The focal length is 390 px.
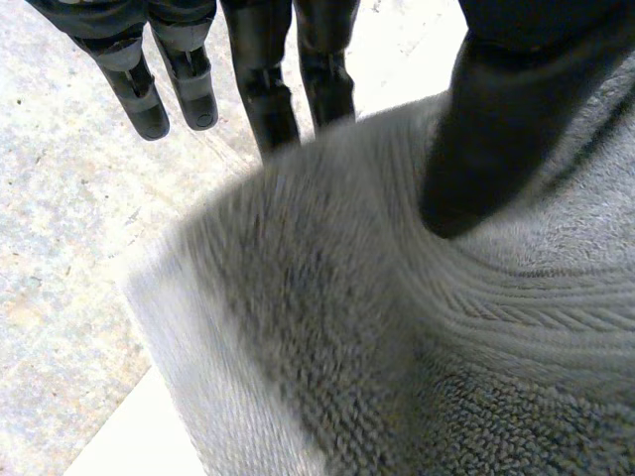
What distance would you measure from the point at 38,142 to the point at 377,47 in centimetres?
56.1

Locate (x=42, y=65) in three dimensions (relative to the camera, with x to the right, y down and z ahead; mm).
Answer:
(-328, -208, 457)

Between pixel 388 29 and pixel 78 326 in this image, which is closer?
pixel 78 326

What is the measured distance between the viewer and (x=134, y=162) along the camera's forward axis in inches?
19.72

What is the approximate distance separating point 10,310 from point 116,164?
205 millimetres

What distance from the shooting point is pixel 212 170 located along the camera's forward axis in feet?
1.80

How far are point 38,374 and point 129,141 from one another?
0.30 meters

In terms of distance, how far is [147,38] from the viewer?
518 mm

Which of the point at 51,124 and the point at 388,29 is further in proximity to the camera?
the point at 388,29

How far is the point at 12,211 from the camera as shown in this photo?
436 mm

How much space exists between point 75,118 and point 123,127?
2.07 inches

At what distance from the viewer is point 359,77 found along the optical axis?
68.6cm

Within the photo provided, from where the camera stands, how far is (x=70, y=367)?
17.90 inches

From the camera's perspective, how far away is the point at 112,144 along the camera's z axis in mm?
490

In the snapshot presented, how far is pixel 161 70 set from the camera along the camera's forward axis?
523 millimetres

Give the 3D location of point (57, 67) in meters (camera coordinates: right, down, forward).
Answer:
(-0.315, -0.209, 0.465)

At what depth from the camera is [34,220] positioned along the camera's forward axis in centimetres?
44.6

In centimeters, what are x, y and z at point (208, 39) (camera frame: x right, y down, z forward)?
(-15.8, -29.2, 55.8)

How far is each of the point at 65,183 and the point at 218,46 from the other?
0.29 meters

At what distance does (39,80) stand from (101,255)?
0.22 m

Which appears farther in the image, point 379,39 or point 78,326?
point 379,39
